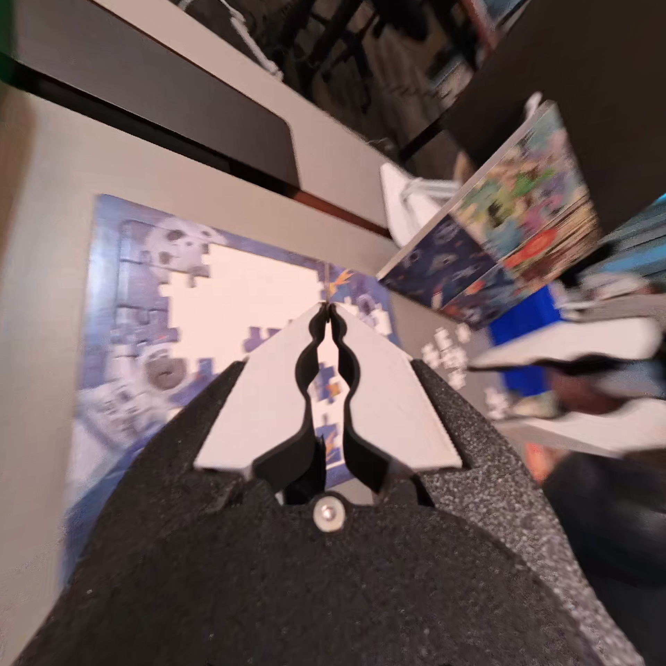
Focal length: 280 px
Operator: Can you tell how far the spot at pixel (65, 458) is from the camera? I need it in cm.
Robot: 13.7 centimeters.
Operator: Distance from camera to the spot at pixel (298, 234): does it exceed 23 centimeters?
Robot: Yes.
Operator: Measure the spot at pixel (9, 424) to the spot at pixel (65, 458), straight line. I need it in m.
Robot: 0.027 meters.
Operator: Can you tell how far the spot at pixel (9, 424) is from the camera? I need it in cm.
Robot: 12.8 centimeters.
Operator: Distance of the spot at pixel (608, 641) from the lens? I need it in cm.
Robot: 4.1 centimeters.
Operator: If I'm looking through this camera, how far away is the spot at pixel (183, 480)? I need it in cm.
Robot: 6.0 centimeters.
